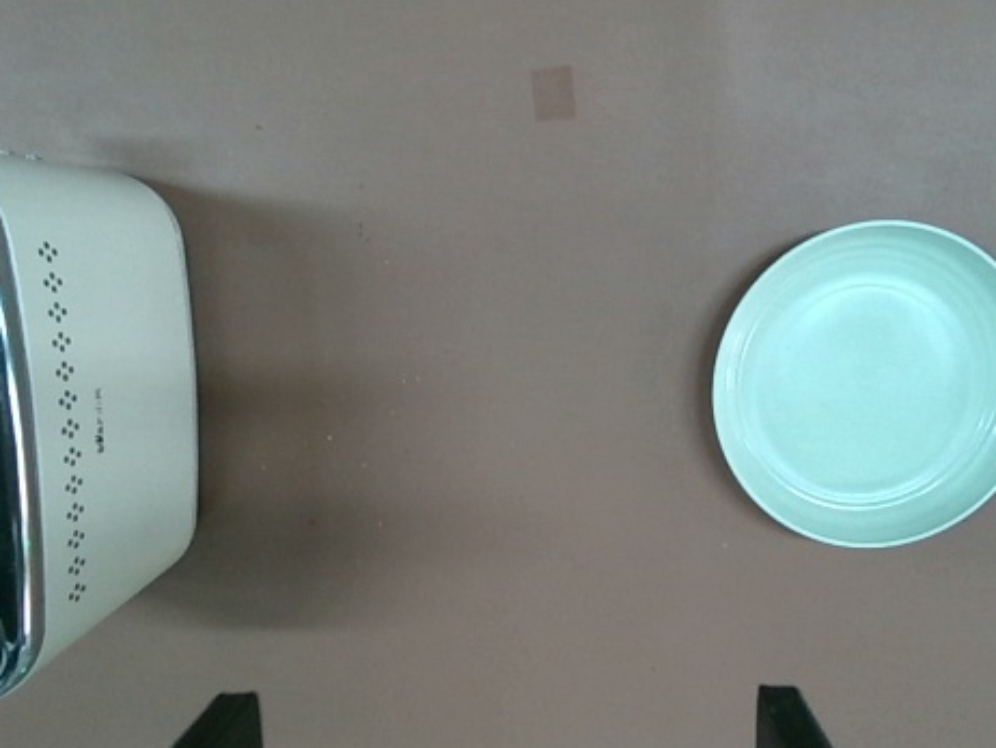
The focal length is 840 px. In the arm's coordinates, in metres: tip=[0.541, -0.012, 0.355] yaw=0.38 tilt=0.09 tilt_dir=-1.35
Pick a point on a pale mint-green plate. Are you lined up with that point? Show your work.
Pale mint-green plate: at (878, 371)
Going straight down, the gripper lands at: (559, 389)
Gap right in the picture ≈ 0.197 m
Gap up in the picture ≈ 0.008 m
Picture right, in the arm's axes = (cos(yaw), sin(yaw)) = (cos(0.38), sin(0.38)) = (0.929, 0.371)
Picture up, in the arm's axes = (-sin(yaw), cos(yaw)) = (-0.371, 0.929)
Move = gap right · picture right + gap up · picture up = 0.197 · (0.929, 0.371) + 0.008 · (-0.371, 0.929) = (0.180, 0.081) m
Goal = tip + move = (0.541, -0.012) + (0.180, 0.081) = (0.721, 0.069) m
Length of the move = √(0.180² + 0.081²) = 0.197 m
Lined up (within 0.02 m)? 0.197 ≥ 0.02, so no
